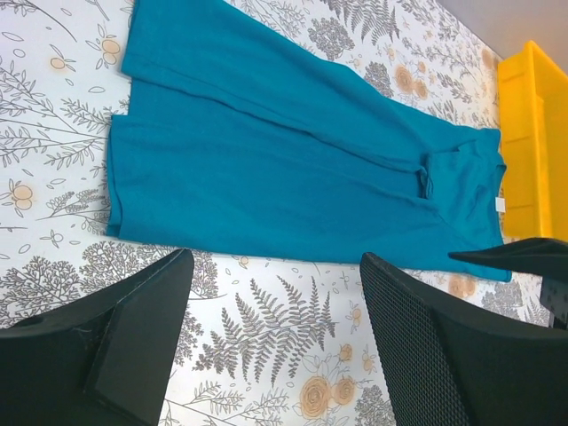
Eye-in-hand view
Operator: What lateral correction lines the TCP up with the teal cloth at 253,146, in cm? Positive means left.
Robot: 2.2
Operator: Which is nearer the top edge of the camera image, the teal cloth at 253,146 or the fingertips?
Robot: The teal cloth at 253,146.
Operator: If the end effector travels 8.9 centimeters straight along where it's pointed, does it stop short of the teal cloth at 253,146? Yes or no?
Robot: Yes.
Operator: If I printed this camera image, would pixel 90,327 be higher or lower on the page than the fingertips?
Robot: Lower.
